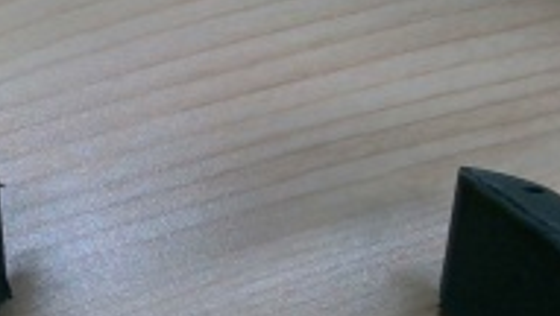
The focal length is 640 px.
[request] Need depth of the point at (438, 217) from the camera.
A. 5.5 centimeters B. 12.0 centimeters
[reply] B
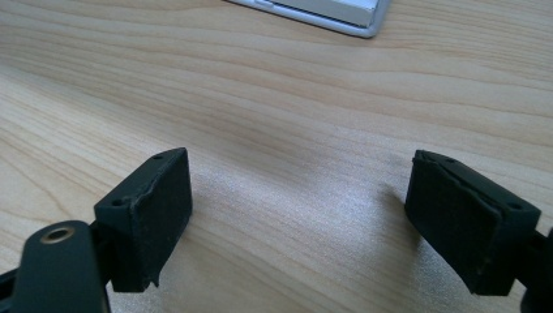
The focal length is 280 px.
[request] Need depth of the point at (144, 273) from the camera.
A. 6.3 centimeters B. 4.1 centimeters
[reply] A
